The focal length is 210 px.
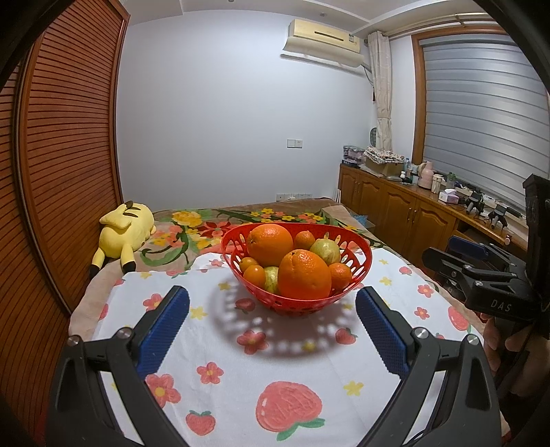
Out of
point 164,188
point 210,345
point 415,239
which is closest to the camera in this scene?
point 210,345

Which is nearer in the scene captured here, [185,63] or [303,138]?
[185,63]

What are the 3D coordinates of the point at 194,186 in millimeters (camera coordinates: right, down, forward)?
(-801, -420, 2005)

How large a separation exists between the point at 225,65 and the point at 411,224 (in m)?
2.166

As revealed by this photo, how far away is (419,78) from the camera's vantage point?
1.274 meters

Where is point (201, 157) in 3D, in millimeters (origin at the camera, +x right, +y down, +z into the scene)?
(-704, -688, 1904)

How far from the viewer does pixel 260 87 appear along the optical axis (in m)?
1.731

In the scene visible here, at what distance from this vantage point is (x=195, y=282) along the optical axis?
0.381 metres

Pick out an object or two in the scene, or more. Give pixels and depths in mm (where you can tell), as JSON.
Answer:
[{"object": "flowered cloth", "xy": [275, 371], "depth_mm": 230}, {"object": "red basket", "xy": [361, 251]}, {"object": "yellow plush", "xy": [125, 229], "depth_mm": 775}]

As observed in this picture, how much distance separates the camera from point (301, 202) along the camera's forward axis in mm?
1603

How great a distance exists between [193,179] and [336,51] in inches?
79.12

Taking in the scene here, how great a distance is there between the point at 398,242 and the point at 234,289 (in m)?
1.619

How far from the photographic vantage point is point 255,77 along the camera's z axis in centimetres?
167.4

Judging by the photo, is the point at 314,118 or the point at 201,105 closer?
the point at 201,105

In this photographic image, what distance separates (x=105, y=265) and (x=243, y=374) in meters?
0.853

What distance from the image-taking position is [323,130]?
208.9 cm

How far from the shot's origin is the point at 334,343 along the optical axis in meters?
0.273

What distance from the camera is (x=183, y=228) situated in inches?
45.74
